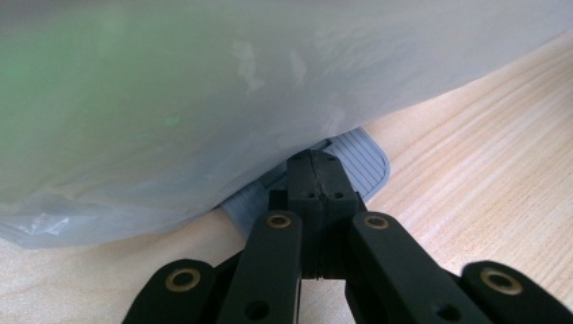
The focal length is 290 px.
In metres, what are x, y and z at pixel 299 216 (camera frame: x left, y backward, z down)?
(-0.003, -0.078, 0.014)

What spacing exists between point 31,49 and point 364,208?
0.415 feet

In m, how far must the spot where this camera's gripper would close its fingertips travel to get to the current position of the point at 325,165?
0.018

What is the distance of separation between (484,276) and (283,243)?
40 millimetres

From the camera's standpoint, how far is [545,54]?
0.696ft

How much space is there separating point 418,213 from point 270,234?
0.090 metres

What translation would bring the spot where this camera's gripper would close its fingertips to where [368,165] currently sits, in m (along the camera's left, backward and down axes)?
(-0.023, -0.004, -0.006)

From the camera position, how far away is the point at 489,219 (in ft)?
0.442

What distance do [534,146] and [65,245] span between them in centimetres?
22.8

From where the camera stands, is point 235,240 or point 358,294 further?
point 235,240

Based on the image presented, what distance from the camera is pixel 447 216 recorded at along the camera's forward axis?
13.2cm

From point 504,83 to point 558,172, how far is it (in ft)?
0.213

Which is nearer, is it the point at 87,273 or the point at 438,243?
the point at 87,273

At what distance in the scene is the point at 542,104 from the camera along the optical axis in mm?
183

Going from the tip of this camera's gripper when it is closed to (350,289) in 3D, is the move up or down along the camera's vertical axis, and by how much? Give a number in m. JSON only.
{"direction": "down", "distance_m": 0.025}

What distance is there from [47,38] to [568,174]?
0.812 ft

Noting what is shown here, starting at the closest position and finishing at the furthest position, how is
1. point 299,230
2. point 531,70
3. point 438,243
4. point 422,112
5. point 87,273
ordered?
point 299,230 → point 87,273 → point 438,243 → point 422,112 → point 531,70

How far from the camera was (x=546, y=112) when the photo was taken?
0.589 ft

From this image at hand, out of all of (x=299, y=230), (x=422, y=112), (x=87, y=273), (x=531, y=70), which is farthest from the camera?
(x=531, y=70)

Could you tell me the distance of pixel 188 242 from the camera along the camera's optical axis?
109 mm

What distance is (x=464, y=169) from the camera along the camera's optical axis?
0.147 m

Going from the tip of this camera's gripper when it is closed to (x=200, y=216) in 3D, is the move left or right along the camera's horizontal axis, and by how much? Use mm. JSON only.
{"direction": "left", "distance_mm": 39}

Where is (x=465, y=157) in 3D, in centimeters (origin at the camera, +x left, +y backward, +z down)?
(-9.3, -15.1, -0.3)

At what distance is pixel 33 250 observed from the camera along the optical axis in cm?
10.0

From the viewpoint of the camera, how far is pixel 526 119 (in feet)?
0.570

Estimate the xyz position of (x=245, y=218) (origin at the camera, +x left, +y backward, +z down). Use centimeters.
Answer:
(1.4, -9.8, 1.9)
